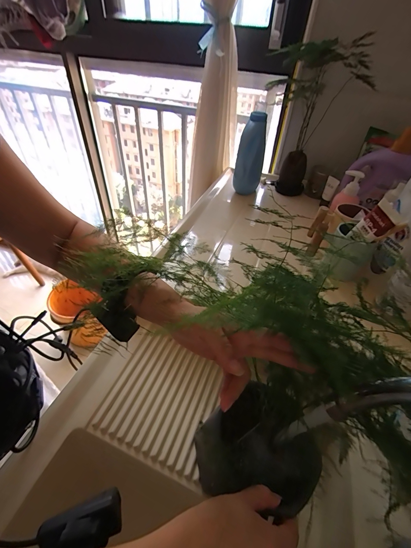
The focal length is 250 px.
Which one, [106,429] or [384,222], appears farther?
[384,222]

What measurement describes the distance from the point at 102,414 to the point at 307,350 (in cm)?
33.6

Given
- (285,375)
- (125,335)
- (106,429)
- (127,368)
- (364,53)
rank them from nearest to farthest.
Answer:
(285,375), (125,335), (106,429), (127,368), (364,53)

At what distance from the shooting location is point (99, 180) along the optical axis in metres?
1.350

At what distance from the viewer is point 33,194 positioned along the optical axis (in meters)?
0.291

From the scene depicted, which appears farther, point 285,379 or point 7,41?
point 7,41

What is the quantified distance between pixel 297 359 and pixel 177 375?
0.928 ft

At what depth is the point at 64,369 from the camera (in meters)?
0.713

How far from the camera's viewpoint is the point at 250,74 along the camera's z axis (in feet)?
3.093

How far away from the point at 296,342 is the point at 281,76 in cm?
92.5

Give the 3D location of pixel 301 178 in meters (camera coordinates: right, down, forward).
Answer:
(0.327, -0.327, 0.862)

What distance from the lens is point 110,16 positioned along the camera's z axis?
0.916 metres

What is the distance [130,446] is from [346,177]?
0.715 metres

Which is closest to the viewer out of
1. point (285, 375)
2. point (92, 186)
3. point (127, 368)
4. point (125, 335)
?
point (285, 375)

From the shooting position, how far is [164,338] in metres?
0.496

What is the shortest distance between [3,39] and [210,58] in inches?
35.47

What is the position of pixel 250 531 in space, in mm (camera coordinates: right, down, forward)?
(42, 241, 235)

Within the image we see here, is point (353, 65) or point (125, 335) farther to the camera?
point (353, 65)

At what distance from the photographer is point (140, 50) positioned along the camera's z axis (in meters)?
0.977

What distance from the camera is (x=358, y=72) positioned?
0.630m

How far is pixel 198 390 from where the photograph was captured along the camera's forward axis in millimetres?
460

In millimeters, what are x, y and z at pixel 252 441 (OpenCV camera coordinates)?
(65, 230, 345)

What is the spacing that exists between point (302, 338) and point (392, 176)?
59.6cm
